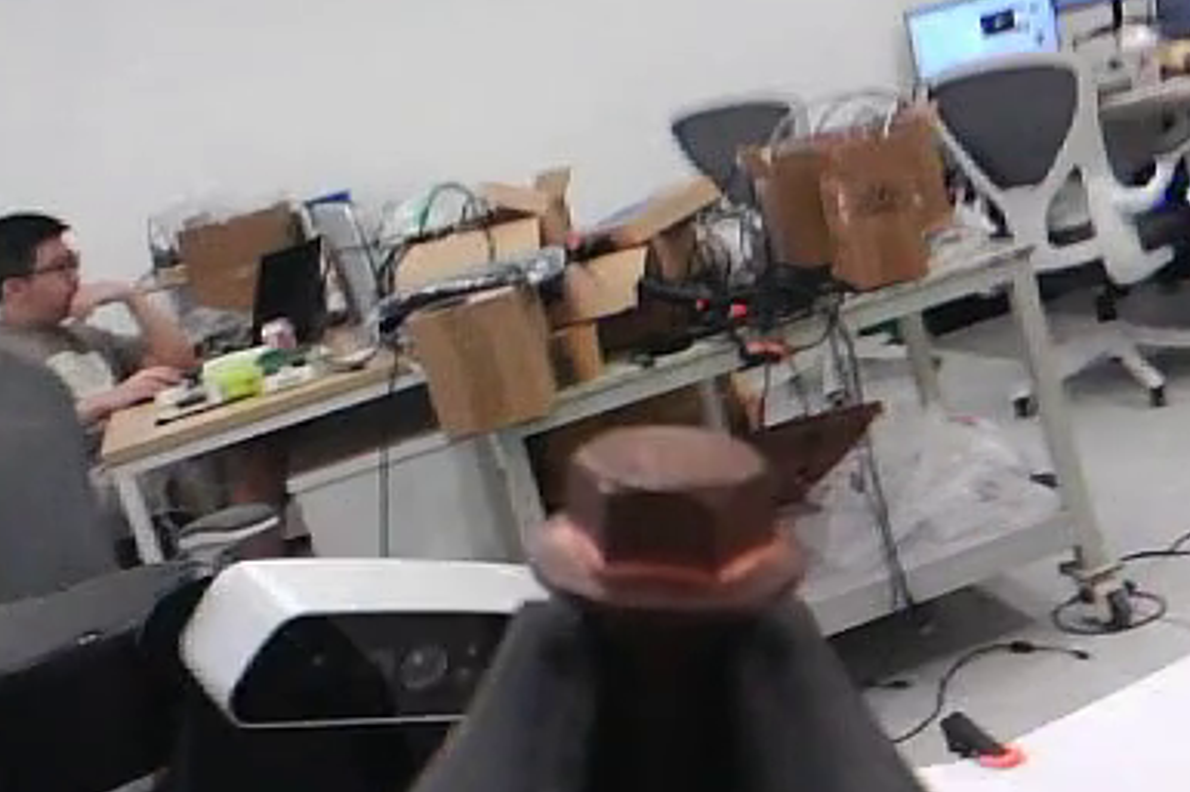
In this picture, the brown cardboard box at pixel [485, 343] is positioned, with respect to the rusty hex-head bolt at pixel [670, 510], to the left.
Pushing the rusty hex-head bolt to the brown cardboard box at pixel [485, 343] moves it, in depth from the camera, farther
